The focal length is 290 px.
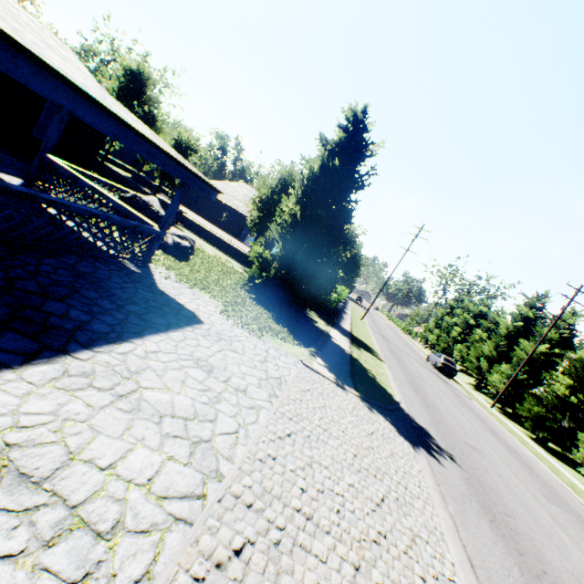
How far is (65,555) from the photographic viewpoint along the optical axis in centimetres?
198

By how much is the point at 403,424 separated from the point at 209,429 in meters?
6.48

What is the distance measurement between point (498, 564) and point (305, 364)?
203 inches

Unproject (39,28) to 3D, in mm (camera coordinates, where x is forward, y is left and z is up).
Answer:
(14102, 12185, 12713)

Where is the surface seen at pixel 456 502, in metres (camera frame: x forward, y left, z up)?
(5.77, -3.26, -4.16)

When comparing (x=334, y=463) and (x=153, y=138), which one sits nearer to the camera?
(x=334, y=463)

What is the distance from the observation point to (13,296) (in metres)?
4.07

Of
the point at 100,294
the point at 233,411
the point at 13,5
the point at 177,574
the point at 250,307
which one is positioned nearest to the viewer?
the point at 177,574

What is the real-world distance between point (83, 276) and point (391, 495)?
6827 millimetres

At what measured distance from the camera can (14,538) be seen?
1.92m

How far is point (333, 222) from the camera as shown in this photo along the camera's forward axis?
13930 mm

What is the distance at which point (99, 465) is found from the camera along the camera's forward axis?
264 cm

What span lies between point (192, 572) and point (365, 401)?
21.7 ft

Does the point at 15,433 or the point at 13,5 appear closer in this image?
the point at 15,433

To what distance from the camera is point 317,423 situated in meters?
5.51

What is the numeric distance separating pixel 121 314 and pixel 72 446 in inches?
117

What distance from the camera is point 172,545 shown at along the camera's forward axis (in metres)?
2.39

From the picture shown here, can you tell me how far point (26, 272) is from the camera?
188 inches

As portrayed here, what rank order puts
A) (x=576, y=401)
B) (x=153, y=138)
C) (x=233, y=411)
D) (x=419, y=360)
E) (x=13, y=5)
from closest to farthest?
(x=233, y=411)
(x=153, y=138)
(x=13, y=5)
(x=576, y=401)
(x=419, y=360)

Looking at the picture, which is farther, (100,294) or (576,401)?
(576,401)

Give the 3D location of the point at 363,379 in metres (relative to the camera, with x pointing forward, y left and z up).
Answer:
(10.06, -2.47, -3.00)

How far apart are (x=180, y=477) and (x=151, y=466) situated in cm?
31

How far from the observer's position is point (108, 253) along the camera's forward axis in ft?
24.2
